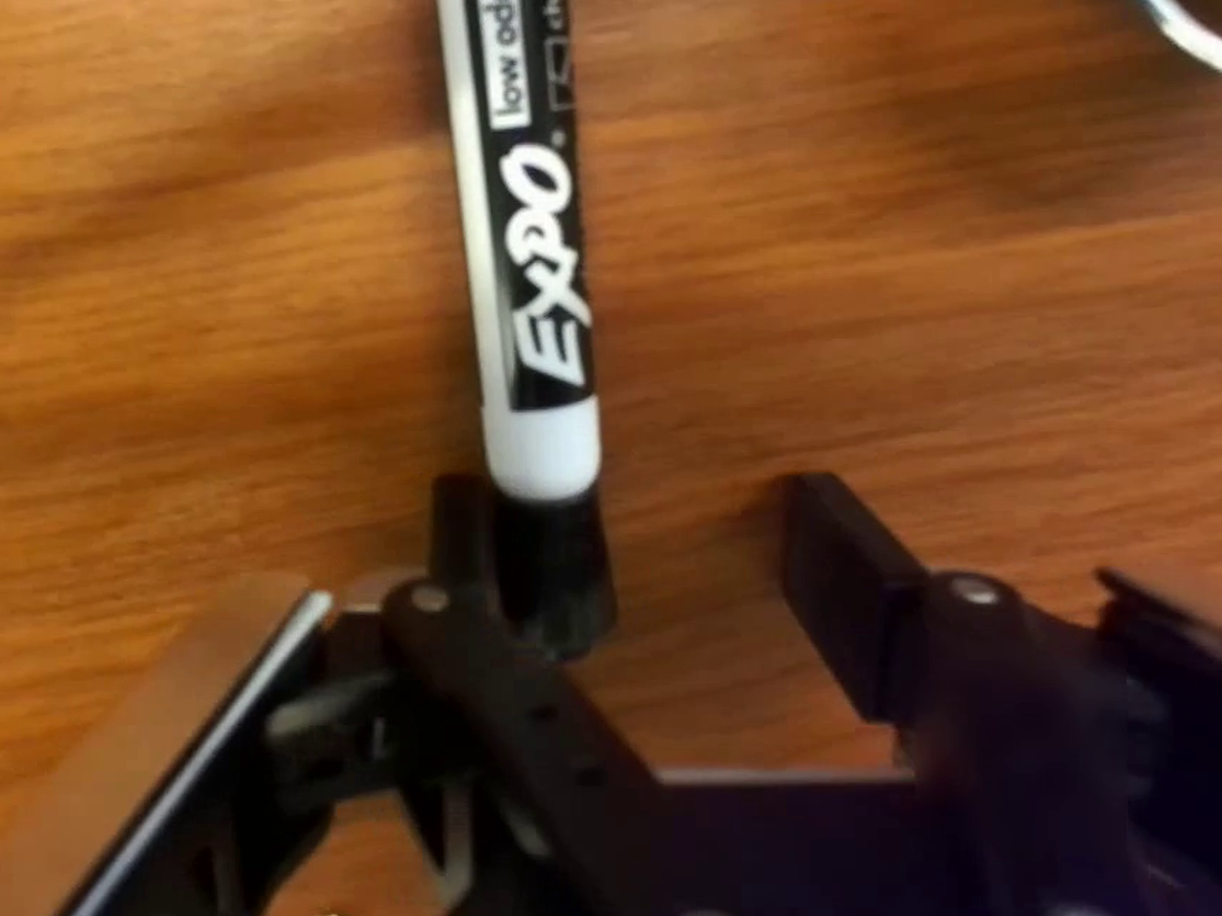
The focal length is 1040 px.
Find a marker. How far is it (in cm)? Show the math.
Location: (559, 451)
Endpoints: (469, 283), (584, 275)
Apparent size = √((584 - 469)² + (283 - 275)²) = 115 px
Physical size ≈ 1.6 cm
Depth = focal length × physical size / apparent size = 1040 × 1.6 / 115 = 14.5 cm
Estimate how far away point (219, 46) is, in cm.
14.5
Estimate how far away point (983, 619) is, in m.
0.113
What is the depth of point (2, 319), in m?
0.155
